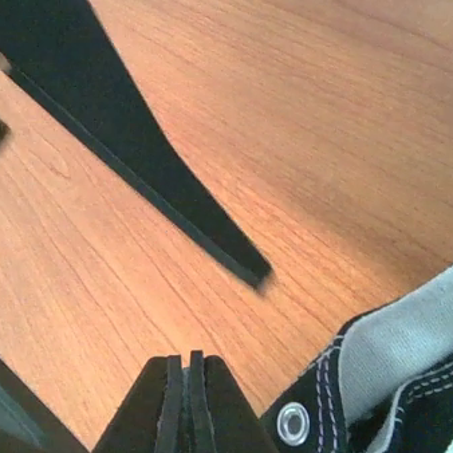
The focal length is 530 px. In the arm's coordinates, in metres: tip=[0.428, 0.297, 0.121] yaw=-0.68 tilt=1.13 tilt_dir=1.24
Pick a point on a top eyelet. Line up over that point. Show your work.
Top eyelet: pixel (292, 420)
Spot straight below the gripper: (302, 422)
Offset right in the image ≈ -0.002 m
Offset up in the image ≈ 0.001 m
Image right, in the arm's axes = (cos(yaw), sin(yaw)) = (cos(-0.68), sin(-0.68)) = (0.778, -0.629)
Image up, in the arm's axes = (-sin(yaw), cos(yaw)) = (0.629, 0.778)
Move = offset right * image right + offset up * image up = -0.002 * (0.778, -0.629) + 0.001 * (0.629, 0.778) = (-0.001, 0.002) m
Target = tip + move = (0.428, 0.297) + (-0.001, 0.002) = (0.427, 0.299) m
Length of the move = sqrt((-0.001)^2 + 0.002^2) = 0.002 m
Lined up before the move (within 0.02 m)? 0.002 < 0.02, so yes
